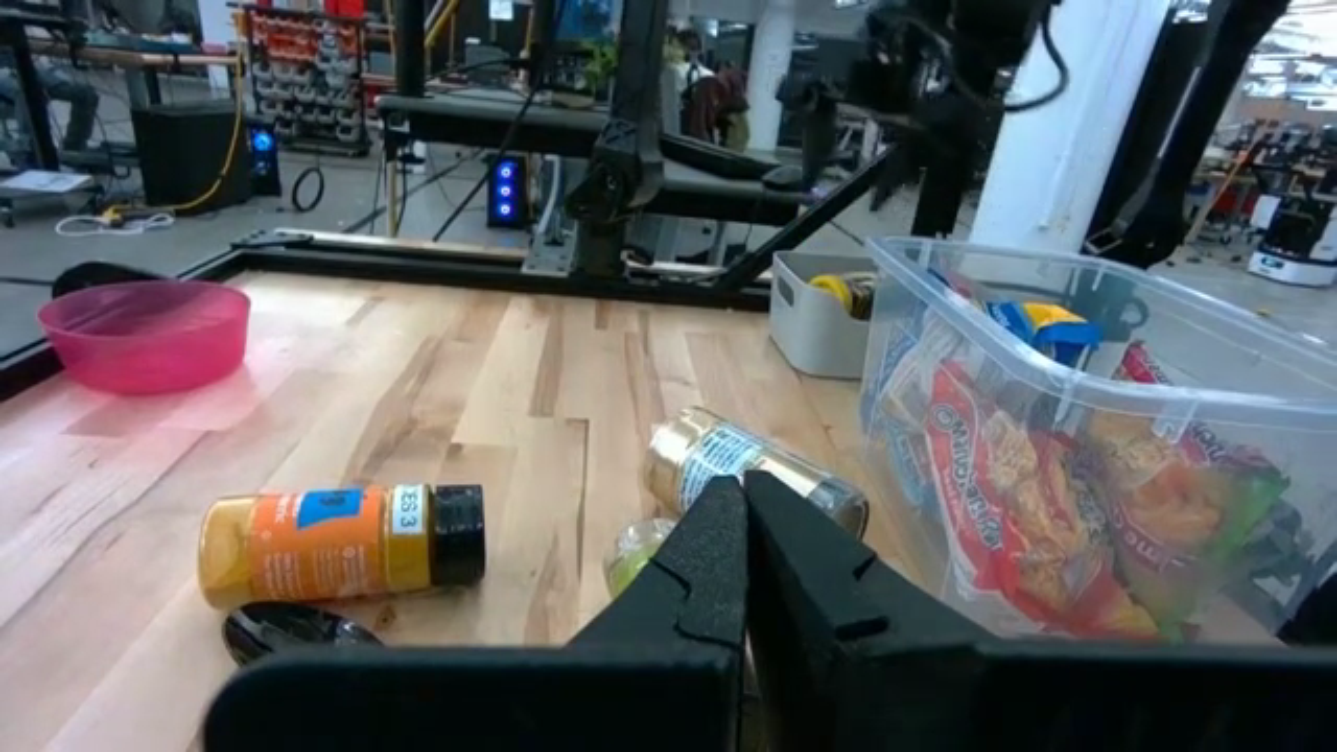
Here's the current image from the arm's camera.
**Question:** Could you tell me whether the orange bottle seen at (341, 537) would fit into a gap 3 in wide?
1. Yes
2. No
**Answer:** 1

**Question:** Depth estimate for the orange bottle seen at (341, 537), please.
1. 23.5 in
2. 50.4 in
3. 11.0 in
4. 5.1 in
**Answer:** 3

